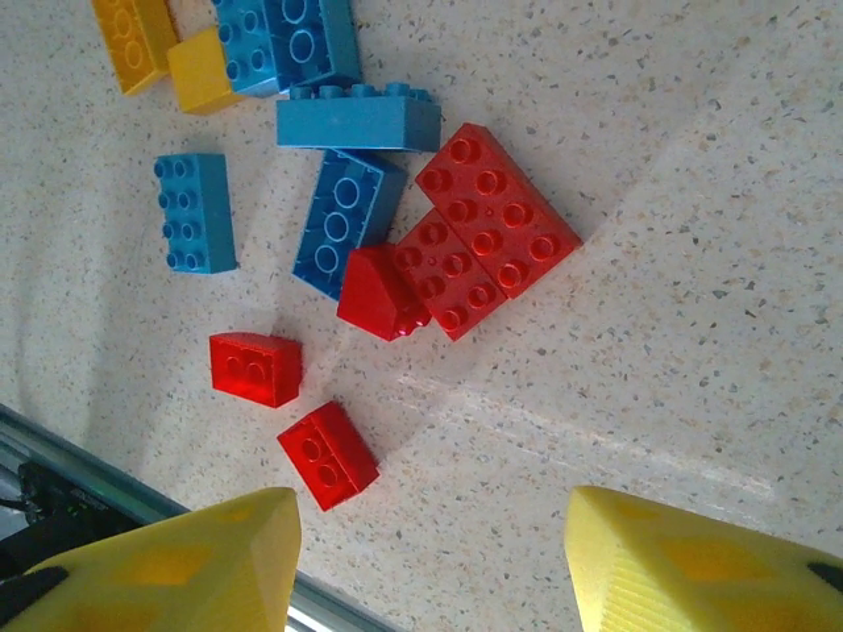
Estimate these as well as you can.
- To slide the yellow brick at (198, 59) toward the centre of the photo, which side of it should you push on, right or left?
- Left.
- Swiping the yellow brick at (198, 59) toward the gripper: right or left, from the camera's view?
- Right.
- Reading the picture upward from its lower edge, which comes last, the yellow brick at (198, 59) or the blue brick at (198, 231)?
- The yellow brick.
